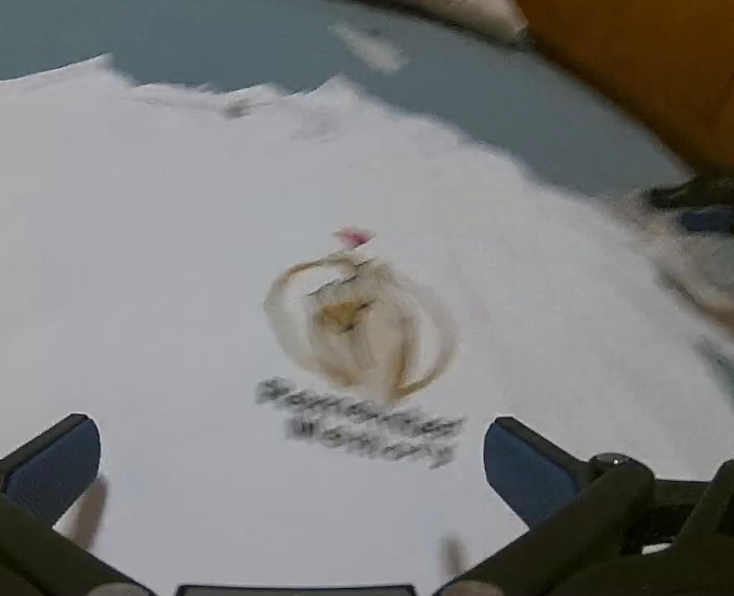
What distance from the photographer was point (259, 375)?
0.21 m

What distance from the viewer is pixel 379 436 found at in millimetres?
207

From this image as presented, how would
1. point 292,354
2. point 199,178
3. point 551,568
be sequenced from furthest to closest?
point 199,178 → point 292,354 → point 551,568

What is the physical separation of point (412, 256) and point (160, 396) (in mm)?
158

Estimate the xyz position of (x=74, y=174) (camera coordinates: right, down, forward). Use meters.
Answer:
(-0.135, -0.057, 0.252)

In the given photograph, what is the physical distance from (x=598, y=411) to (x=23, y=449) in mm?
239

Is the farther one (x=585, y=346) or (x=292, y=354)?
(x=585, y=346)

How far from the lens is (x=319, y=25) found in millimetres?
630

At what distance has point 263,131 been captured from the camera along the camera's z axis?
35.7 cm

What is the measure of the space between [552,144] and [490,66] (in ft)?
0.83

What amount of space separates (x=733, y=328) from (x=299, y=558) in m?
0.41

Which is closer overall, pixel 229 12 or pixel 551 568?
pixel 551 568

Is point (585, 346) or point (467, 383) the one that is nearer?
point (467, 383)

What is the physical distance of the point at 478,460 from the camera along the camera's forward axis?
0.704 feet

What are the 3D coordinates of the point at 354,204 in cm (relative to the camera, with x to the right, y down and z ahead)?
(-0.6, -5.0, 32.3)

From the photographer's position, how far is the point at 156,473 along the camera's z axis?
6.38 inches

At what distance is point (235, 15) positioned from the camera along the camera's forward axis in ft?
1.83

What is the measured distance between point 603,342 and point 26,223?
28.8 cm

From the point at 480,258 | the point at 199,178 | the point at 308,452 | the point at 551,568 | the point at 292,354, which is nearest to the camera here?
the point at 551,568

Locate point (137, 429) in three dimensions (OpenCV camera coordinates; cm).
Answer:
(-6.9, 4.1, 17.1)

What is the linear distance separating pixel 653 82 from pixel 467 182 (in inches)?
26.61

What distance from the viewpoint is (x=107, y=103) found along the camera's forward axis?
312 millimetres

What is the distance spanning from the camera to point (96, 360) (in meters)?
0.18
